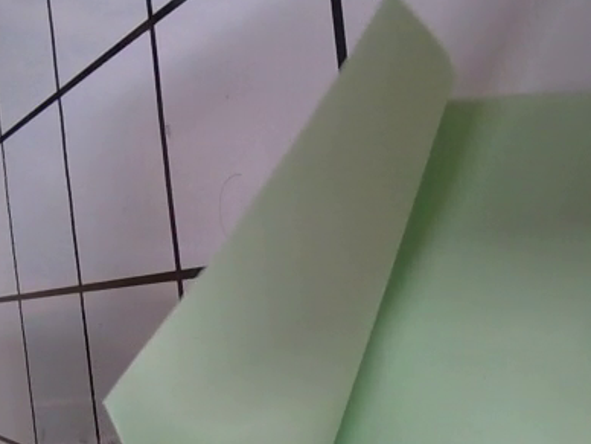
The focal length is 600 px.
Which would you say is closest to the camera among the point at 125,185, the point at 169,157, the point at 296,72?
the point at 296,72

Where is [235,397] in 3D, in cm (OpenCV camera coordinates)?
(-1.4, 4.0, 13.7)

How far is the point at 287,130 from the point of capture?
7.43 inches

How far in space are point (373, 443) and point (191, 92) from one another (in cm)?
14.1

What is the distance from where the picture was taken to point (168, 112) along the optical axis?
9.53 inches

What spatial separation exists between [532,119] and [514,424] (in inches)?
2.68

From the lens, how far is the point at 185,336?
0.131 metres

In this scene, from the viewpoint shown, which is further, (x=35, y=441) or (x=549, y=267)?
(x=35, y=441)

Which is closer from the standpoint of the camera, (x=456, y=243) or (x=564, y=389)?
(x=564, y=389)

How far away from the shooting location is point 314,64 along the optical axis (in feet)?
0.588

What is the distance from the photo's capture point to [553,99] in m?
0.124

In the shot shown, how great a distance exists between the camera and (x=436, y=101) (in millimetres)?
135

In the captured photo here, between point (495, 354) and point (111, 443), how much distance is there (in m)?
0.227

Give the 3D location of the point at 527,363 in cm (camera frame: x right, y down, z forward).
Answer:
(5.2, 3.1, 12.8)

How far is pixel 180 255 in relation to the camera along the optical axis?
0.240 m

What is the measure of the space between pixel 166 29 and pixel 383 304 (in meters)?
0.143

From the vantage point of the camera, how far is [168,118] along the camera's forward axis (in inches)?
9.54

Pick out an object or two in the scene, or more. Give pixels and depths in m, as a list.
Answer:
- sheet (492, 337): 0.135 m
